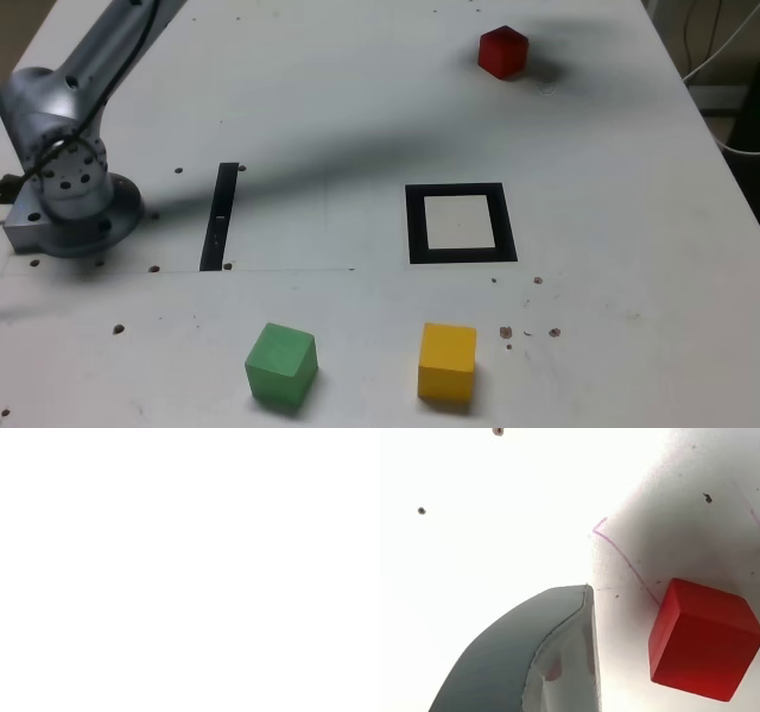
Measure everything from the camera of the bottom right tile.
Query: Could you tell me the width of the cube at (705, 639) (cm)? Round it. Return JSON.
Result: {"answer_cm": 5}
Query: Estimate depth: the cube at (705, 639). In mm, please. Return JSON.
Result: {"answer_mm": 182}
